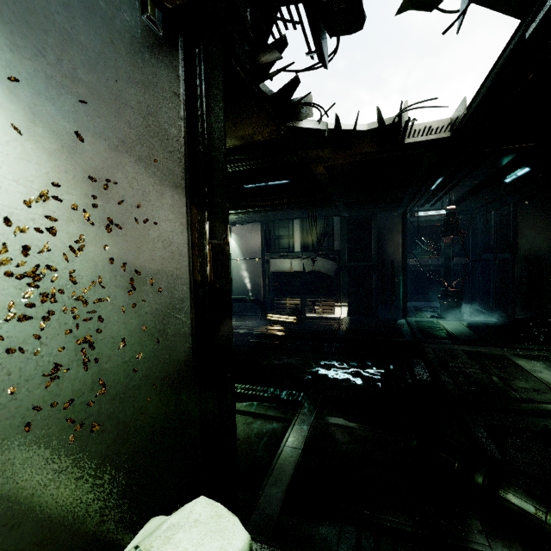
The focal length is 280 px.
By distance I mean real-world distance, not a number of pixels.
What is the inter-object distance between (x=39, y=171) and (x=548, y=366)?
872 cm

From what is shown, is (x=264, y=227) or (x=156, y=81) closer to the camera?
(x=156, y=81)

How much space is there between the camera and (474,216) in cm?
1235

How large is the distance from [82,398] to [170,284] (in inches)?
25.0

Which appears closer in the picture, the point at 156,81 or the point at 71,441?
the point at 71,441

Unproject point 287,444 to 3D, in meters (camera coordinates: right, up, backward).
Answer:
(0.17, -2.26, -3.68)

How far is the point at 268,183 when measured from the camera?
27.5 feet

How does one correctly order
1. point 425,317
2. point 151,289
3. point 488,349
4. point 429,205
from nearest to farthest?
point 151,289, point 488,349, point 425,317, point 429,205

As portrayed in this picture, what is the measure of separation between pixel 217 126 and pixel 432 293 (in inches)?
585

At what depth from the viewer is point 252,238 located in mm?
13211

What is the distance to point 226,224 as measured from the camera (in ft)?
6.81

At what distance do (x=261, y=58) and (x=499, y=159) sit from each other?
339 inches

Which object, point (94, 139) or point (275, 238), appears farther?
point (275, 238)

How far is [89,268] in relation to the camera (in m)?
1.07

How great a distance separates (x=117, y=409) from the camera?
1.17 m

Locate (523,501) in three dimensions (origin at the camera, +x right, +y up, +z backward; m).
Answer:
(2.16, -1.97, -2.40)

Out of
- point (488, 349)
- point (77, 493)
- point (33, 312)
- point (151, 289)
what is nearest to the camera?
point (33, 312)

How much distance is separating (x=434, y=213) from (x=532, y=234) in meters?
4.12

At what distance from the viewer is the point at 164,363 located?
4.72 ft

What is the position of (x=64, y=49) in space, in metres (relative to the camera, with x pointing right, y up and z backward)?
(-0.75, 0.81, -0.98)

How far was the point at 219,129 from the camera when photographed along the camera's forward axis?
1979 millimetres

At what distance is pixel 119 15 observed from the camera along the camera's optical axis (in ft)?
3.93

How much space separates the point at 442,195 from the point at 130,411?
13.0m
